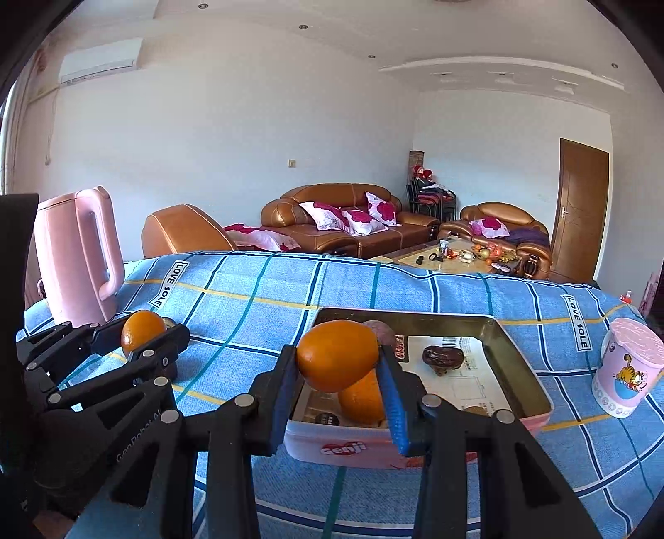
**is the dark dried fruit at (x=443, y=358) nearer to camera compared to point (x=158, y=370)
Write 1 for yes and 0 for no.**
0

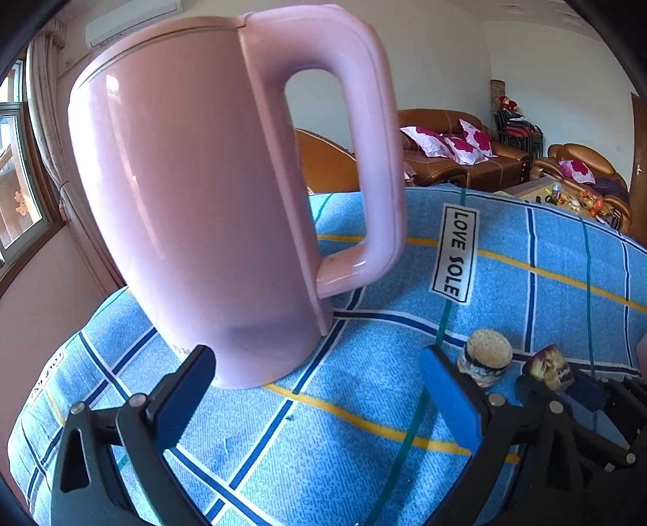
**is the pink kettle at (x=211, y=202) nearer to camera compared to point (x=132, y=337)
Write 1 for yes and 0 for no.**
1

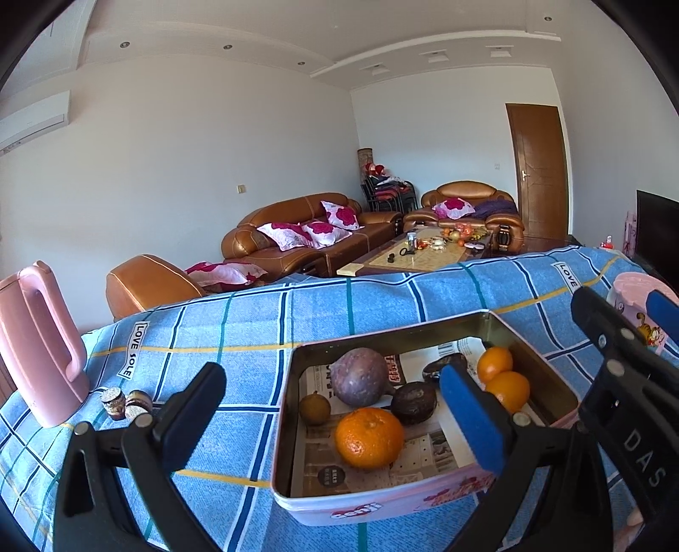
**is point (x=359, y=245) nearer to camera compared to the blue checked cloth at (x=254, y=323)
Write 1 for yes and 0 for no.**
0

